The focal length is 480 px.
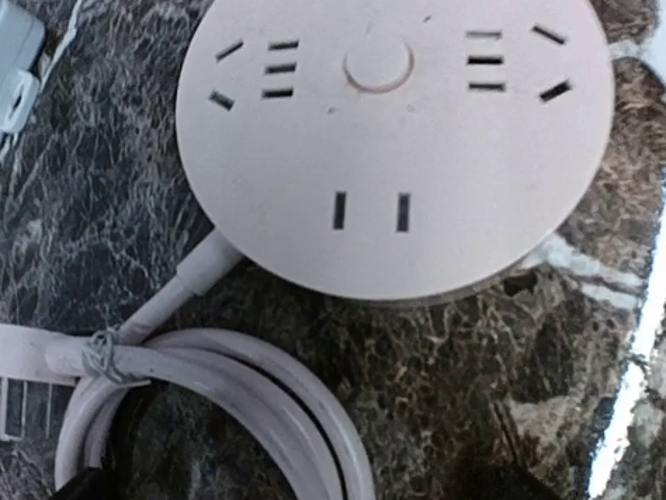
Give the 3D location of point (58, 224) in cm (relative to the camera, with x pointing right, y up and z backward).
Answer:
(-9.8, 0.9, -15.3)

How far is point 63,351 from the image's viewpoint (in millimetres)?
116

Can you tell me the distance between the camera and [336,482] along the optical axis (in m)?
0.11

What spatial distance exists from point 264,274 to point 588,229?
0.09 metres

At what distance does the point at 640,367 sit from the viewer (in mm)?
99

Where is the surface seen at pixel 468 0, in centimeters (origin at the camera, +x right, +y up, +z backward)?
(3.1, 5.4, -9.4)

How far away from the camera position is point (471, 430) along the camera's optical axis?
0.11m

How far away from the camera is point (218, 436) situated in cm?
12.5

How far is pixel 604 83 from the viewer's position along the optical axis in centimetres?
8.4

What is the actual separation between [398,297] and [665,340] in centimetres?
7.2

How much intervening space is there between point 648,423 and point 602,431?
13 millimetres

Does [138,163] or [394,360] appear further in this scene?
[138,163]

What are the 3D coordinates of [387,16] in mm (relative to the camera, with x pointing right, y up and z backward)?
(13, 52, -98)

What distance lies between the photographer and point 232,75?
107 millimetres

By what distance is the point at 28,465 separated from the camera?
0.468 ft

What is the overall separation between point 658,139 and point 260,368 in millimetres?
120

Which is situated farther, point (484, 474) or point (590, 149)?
point (484, 474)

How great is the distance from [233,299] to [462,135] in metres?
0.07

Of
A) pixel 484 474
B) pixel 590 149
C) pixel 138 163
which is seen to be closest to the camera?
pixel 590 149

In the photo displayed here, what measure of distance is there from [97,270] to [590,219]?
0.15m

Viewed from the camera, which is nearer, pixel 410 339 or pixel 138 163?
pixel 410 339

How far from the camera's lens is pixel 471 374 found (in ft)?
0.36

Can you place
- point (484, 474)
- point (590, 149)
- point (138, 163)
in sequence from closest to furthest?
point (590, 149)
point (484, 474)
point (138, 163)
